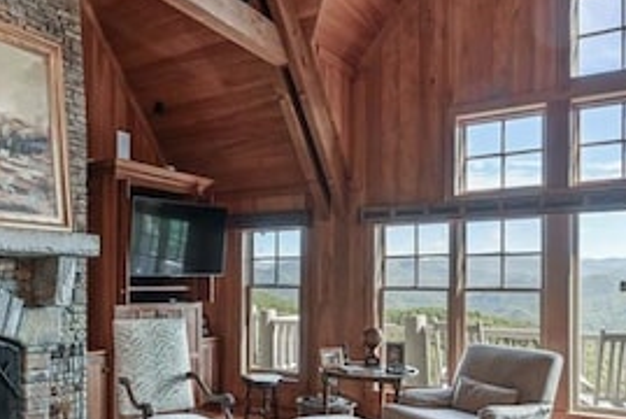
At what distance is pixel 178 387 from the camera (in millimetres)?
4197

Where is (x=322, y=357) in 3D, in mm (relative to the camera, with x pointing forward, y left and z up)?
(5167, -45, -1247)

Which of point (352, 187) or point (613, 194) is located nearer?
point (613, 194)

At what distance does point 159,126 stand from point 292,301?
87.9 inches

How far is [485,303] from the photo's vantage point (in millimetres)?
5565

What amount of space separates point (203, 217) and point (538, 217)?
2864mm

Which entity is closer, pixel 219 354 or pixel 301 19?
pixel 301 19

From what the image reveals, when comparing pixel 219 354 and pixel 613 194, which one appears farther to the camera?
pixel 219 354

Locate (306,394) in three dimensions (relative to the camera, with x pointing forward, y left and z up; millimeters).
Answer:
(6024, 100, -1834)

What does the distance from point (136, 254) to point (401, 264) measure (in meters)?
2.41

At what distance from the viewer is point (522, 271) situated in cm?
546

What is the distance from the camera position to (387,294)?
5930 millimetres

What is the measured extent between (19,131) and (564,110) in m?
4.10

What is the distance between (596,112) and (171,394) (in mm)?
3886

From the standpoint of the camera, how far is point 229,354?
20.7 feet

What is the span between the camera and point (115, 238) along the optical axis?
16.6 ft

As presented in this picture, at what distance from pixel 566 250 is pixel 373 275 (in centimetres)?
155

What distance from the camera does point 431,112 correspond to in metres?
5.78

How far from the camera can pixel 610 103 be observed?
5.35 m

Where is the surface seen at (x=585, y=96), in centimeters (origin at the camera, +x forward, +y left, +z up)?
(533, -198, 81)

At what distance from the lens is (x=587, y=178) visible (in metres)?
5.34
